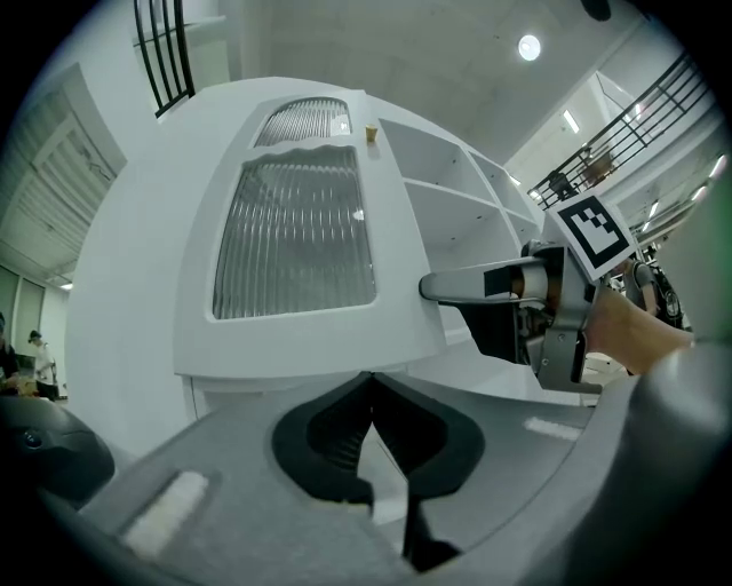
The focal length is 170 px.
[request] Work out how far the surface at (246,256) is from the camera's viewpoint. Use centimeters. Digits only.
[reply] 15.9
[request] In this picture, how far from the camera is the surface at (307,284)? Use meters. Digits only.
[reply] 0.165
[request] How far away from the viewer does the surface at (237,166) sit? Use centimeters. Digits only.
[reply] 18.4
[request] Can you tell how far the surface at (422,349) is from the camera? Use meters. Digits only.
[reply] 0.162
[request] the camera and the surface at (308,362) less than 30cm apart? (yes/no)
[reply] Yes.
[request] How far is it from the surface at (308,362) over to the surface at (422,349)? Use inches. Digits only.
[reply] 4.3
